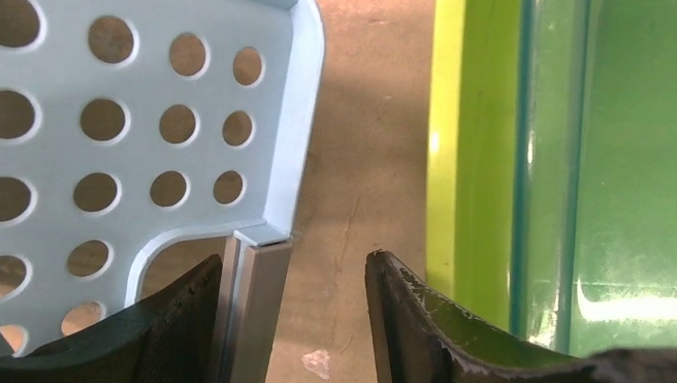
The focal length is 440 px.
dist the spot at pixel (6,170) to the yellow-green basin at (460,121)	108 millimeters
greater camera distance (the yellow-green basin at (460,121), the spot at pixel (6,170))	the yellow-green basin at (460,121)
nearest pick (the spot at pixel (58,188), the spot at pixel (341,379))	the spot at pixel (58,188)
